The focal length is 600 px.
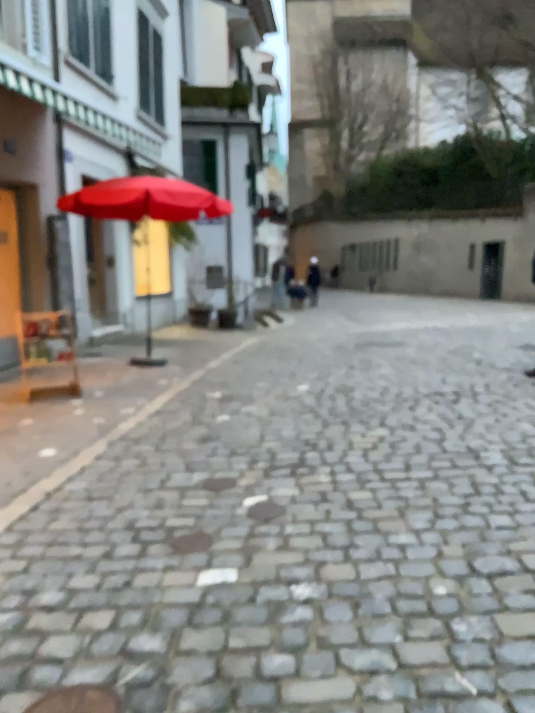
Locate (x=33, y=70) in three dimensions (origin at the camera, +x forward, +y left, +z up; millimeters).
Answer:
(4652, 1796, 2152)

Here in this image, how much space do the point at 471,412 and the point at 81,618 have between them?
3302 millimetres

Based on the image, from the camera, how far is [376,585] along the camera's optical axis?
89.9 inches

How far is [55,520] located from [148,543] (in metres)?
0.57

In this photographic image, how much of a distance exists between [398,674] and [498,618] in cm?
46

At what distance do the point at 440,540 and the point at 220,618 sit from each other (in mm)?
1041

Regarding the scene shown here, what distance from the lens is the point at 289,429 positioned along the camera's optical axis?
4.41 meters

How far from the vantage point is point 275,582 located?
2.35 meters

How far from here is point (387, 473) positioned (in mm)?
3441

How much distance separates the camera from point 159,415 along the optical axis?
4.84 metres

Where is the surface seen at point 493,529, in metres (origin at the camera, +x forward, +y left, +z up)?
(2.68, -1.01, -0.80)

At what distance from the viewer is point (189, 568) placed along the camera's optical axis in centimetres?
249

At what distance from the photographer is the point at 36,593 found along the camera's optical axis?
7.72 feet

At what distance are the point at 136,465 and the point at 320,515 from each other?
1.34 metres

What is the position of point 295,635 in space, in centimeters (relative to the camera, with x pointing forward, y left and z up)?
(201, -10, -95)

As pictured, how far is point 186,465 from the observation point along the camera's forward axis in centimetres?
374

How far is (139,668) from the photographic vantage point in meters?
1.89
